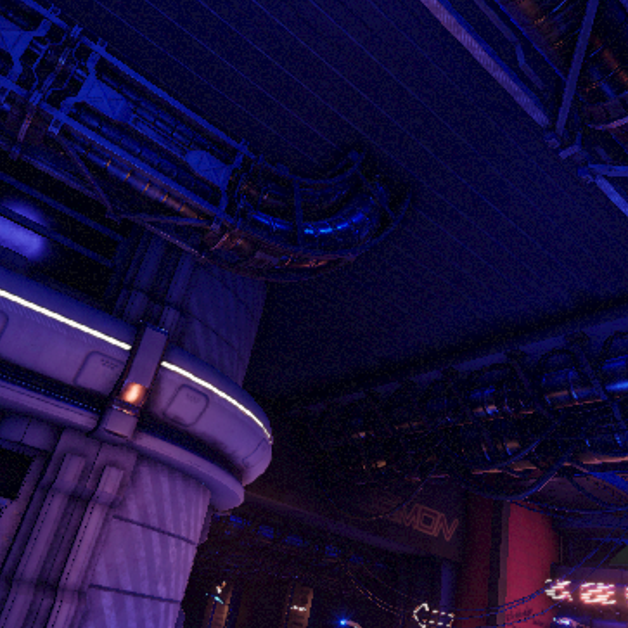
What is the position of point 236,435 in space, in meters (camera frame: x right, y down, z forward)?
(-1.35, 2.14, 9.55)

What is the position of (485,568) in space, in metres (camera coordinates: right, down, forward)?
(7.17, 10.67, 22.35)

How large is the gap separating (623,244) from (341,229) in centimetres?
512

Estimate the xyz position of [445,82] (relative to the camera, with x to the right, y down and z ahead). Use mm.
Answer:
(1804, -3136, 7755)

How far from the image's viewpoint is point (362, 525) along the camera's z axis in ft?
67.4

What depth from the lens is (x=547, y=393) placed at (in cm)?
1277

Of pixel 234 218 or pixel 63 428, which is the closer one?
pixel 234 218

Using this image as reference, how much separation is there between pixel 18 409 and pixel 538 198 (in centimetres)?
861

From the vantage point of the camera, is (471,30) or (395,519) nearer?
(471,30)

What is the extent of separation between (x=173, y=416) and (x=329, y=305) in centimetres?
578

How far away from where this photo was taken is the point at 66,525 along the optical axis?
25.8 feet

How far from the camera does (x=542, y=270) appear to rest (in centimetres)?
1073

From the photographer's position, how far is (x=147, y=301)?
9.52 m

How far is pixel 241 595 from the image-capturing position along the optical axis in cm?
3494

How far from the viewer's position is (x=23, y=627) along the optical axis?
23.2ft

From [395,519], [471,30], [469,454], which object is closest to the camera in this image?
[471,30]

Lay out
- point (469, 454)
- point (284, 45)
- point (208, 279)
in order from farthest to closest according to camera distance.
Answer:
point (469, 454), point (208, 279), point (284, 45)

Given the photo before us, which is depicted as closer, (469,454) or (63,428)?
(63,428)

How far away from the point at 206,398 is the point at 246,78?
16.1 feet

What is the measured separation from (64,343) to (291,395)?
39.8ft

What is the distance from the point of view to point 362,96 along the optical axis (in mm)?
8224

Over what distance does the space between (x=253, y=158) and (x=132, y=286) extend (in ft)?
11.1

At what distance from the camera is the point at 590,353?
487 inches
